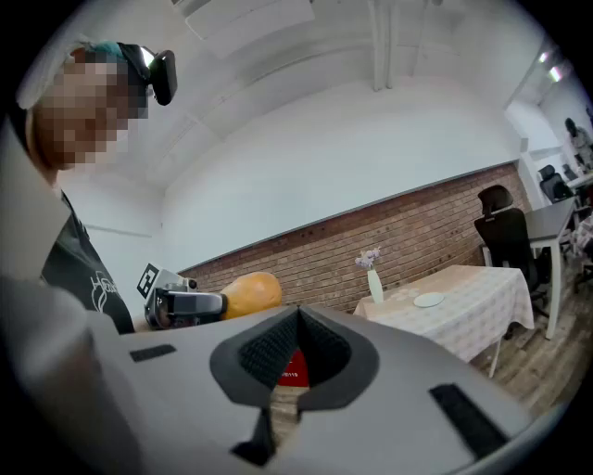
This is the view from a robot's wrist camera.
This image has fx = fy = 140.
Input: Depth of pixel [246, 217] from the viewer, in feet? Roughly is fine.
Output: Approximately 5 ft
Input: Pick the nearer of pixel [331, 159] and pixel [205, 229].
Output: Pixel [331, 159]
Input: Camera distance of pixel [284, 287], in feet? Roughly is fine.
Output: Approximately 4 ft
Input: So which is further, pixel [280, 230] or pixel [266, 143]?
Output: Pixel [266, 143]
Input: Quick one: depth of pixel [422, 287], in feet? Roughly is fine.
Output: Approximately 2 ft
